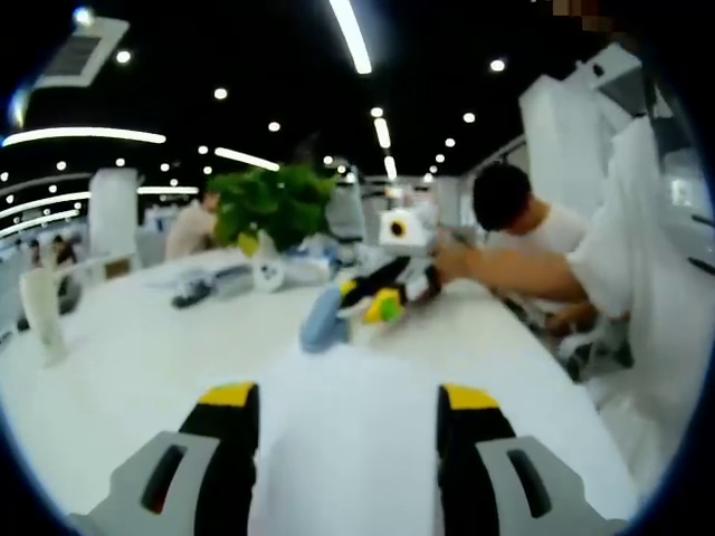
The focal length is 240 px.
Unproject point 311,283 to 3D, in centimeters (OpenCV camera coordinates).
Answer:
(-7.5, 0.8, 40.6)

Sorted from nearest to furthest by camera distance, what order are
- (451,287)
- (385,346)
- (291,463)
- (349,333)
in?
(291,463), (385,346), (349,333), (451,287)

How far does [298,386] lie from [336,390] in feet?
0.086

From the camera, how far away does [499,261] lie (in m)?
0.301

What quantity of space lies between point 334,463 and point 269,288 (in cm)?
32.1

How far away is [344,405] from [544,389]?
145 millimetres

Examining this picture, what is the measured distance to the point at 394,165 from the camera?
5.479 metres

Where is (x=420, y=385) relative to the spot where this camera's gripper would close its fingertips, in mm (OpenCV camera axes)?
(48, 23, 23)

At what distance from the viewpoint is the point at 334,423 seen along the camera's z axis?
0.383 feet

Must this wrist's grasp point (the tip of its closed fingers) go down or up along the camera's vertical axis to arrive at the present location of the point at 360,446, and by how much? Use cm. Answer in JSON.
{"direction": "down", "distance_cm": 3.5}

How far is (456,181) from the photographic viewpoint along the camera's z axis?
5420mm

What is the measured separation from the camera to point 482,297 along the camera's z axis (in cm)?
31.8

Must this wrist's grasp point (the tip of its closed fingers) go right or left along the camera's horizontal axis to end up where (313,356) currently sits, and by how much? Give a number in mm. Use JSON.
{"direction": "left", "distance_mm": 31}

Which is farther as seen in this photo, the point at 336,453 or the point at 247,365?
the point at 247,365

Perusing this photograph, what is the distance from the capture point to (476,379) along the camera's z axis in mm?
146

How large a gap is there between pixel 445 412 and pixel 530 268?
29.5 cm

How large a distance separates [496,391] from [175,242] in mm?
1410

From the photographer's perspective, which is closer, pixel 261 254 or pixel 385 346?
pixel 385 346

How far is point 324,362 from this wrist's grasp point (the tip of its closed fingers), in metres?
0.061

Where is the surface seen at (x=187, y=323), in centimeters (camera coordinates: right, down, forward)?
(-20.1, 5.4, 23.3)

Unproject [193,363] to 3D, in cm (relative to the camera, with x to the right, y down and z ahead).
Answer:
(-13.7, 7.2, 16.0)

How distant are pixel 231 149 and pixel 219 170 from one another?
1.828 feet

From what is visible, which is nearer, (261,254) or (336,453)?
(336,453)

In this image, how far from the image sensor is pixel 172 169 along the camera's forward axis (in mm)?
3775

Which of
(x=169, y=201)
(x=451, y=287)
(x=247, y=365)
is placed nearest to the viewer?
(x=247, y=365)

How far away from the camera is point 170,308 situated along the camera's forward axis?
27.2 centimetres

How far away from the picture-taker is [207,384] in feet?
0.451
